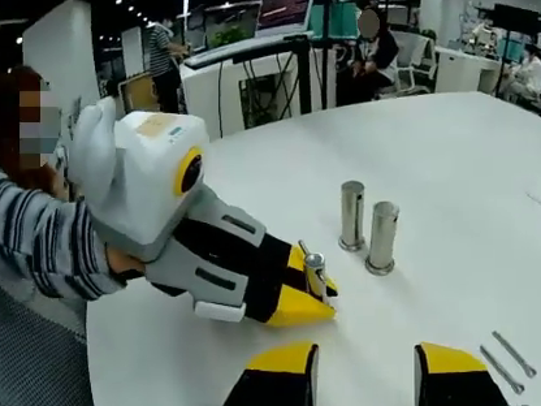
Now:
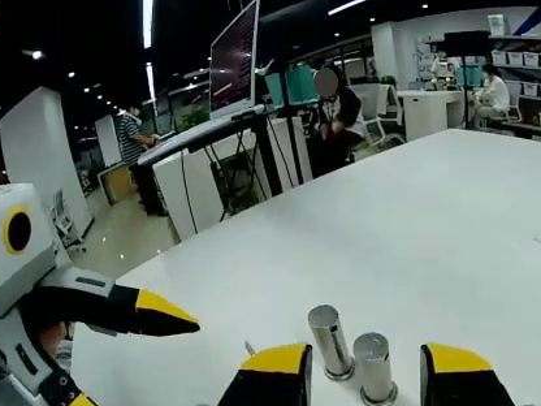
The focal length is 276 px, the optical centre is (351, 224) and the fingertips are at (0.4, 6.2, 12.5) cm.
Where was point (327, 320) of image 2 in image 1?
[354, 191]
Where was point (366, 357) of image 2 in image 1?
[379, 214]
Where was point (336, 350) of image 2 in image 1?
[354, 220]
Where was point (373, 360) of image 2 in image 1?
[384, 217]
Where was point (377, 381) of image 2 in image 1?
[382, 248]
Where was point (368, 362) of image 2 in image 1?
[380, 217]
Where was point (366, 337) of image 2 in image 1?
[381, 203]
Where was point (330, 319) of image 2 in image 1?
[357, 190]
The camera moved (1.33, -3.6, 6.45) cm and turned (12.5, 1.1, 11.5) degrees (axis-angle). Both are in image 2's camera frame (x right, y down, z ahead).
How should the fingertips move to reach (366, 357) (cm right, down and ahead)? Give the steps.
Match in image 1: (379, 214)
Lens distortion: too large to triangulate
Depth by eye ≈ 13.3 cm
Right of the camera ≈ 0.8 cm
Down from the camera ≈ 7.0 cm
Offset = (right, down, depth) − fingertips = (0.8, 7.0, 13.3) − (0.4, 6.2, 12.5) = (0.4, 0.8, 0.8) cm
Is that point where the fingertips would close? maybe
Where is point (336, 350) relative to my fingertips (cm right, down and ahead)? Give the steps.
Match in image 1: (354, 220)
Lens distortion: too large to triangulate
Depth by eye ≈ 16.8 cm
Right of the camera ≈ -1.0 cm
Down from the camera ≈ 8.3 cm
Offset = (right, down, depth) − fingertips = (-1.0, 8.3, 16.8) − (0.4, 6.2, 12.5) = (-1.4, 2.1, 4.3) cm
Is that point where the fingertips would close? no
